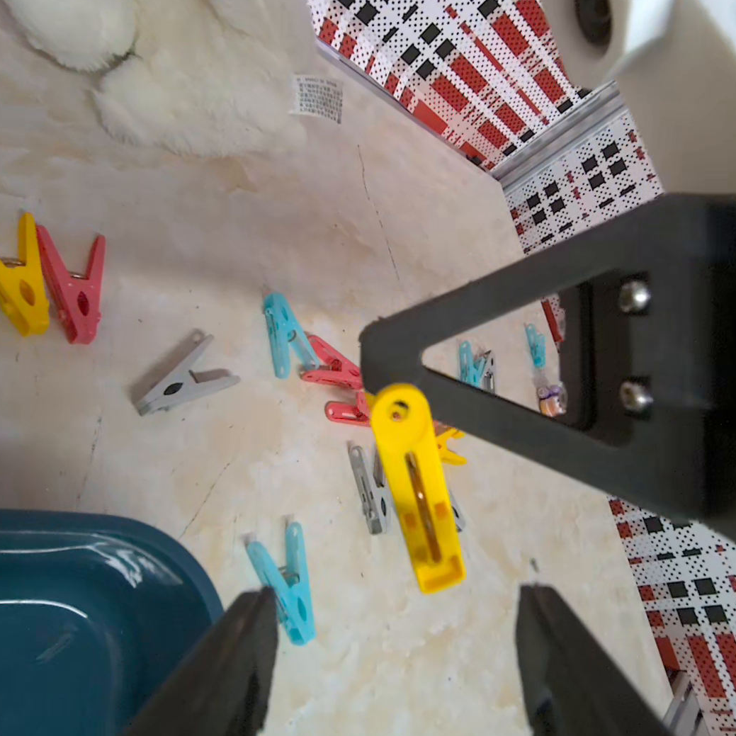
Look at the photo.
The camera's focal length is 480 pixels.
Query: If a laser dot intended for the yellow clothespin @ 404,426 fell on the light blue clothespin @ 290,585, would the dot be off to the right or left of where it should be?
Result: left
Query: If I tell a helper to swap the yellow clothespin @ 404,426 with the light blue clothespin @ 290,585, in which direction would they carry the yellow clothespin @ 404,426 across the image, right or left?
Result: left
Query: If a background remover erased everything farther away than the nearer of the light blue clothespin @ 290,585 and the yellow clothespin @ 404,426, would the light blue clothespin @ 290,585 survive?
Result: no
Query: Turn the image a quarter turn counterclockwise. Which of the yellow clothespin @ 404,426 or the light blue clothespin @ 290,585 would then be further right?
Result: the light blue clothespin
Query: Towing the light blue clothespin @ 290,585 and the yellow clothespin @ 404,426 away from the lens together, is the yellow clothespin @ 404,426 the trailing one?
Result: yes
